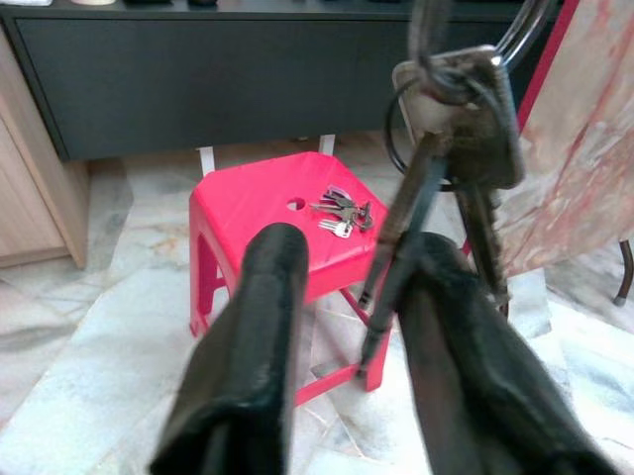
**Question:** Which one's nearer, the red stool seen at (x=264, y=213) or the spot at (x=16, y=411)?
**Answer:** the red stool seen at (x=264, y=213)

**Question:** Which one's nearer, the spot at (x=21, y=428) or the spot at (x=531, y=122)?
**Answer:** the spot at (x=531, y=122)

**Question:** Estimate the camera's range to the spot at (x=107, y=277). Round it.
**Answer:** approx. 41 inches

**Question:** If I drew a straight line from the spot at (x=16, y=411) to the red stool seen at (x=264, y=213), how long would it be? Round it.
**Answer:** approx. 26 inches

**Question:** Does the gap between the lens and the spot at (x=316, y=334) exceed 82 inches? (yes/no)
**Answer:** no

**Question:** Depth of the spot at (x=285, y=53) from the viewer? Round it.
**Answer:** approx. 40 inches

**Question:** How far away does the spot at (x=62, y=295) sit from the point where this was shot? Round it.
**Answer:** approx. 39 inches

